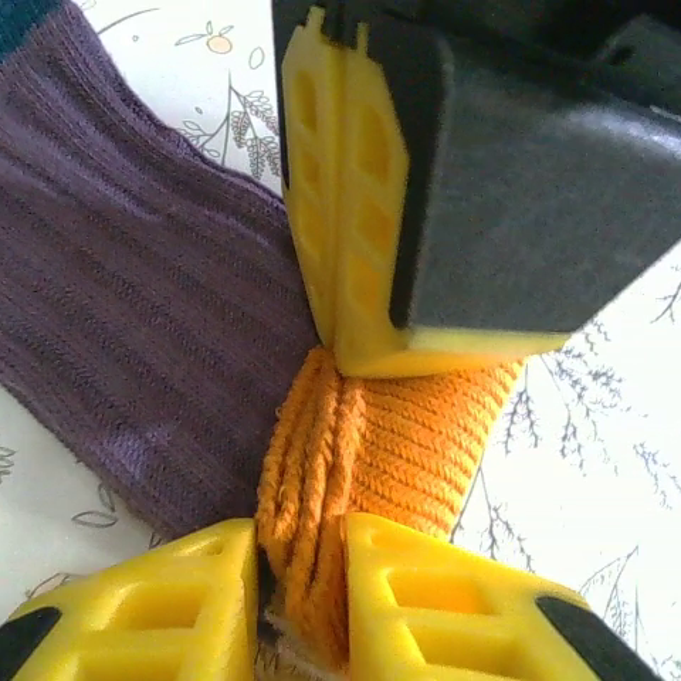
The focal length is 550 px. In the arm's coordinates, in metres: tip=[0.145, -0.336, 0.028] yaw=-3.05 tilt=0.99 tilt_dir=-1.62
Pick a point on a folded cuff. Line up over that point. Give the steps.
Folded cuff: pixel (359, 468)
Going straight down, the gripper lands at: (296, 543)
Gap right in the image ~ 0.011 m
Gap up in the image ~ 0.012 m
Image right, in the arm's axes = (cos(yaw), sin(yaw)) = (cos(-3.05), sin(-3.05)) = (-0.996, -0.091)
Image up, in the arm's axes = (-sin(yaw), cos(yaw)) = (0.091, -0.996)
Move = gap right * image right + gap up * image up = 0.011 * (-0.996, -0.091) + 0.012 * (0.091, -0.996) = (-0.010, -0.013) m
New position = tip + move = (0.145, -0.336) + (-0.010, -0.013) = (0.135, -0.349) m
Length of the move = sqrt((-0.010)**2 + (-0.013)**2) = 0.016 m
Lined up before the move (within 0.02 m)? 0.016 < 0.02, so yes
